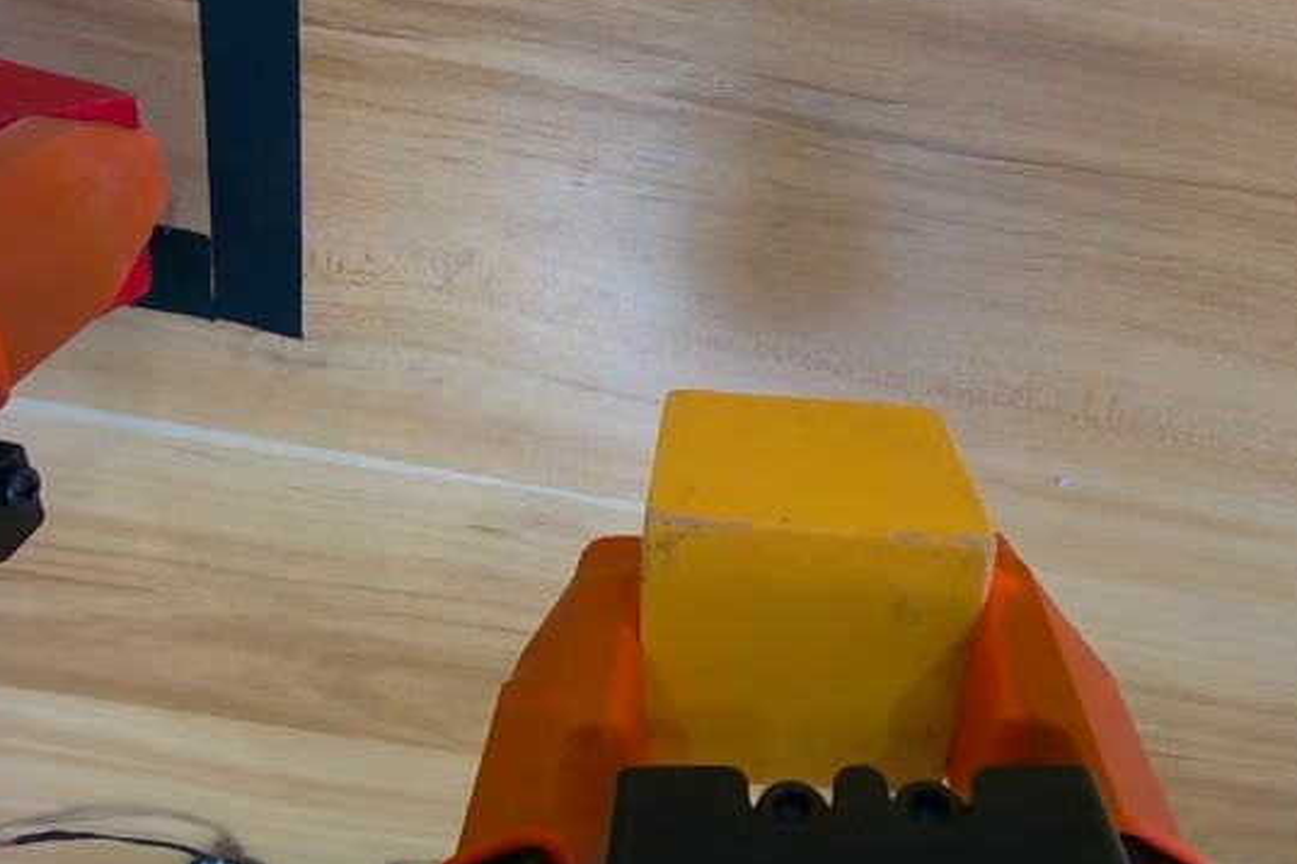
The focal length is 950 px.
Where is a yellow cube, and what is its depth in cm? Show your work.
Position in the image: (819, 536)
Edge pixels: (645, 580), (982, 604)
Apparent span = sqrt((982 - 645)^2 + (604 - 580)^2) = 338 px
Actual span ≈ 4.1 cm
Distance = focal length * actual span / apparent span = 950 * 4.1 / 338 = 11.5 cm
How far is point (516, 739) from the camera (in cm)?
10.1
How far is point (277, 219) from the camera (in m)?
0.209
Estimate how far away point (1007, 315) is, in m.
0.219
